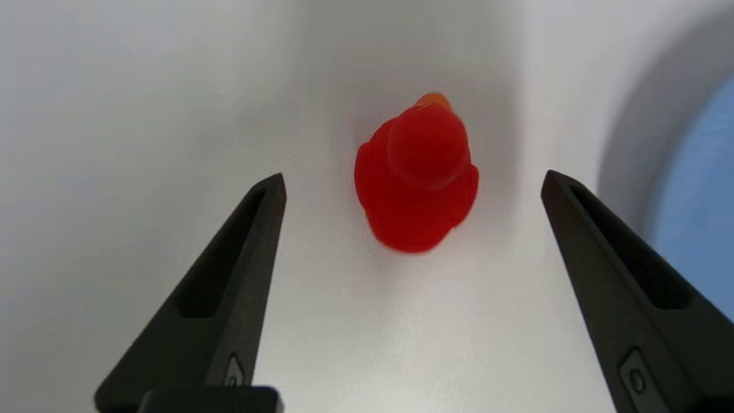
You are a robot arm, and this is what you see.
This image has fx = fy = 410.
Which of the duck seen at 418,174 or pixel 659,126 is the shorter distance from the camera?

The duck seen at 418,174

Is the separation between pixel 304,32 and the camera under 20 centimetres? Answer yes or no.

Yes

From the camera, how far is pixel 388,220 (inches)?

5.8 inches

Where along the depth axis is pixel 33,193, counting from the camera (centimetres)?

17.0 centimetres

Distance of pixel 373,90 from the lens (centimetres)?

16.8 centimetres

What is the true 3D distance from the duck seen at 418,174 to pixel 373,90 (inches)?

2.2 inches

